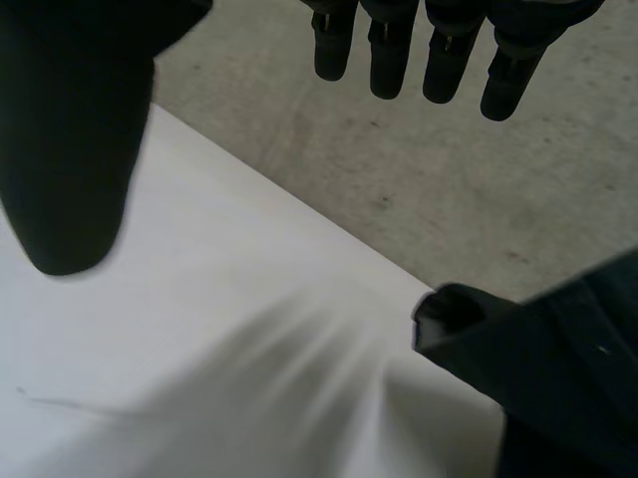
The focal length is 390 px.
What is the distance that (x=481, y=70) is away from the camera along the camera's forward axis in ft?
1.68

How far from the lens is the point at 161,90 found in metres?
0.67
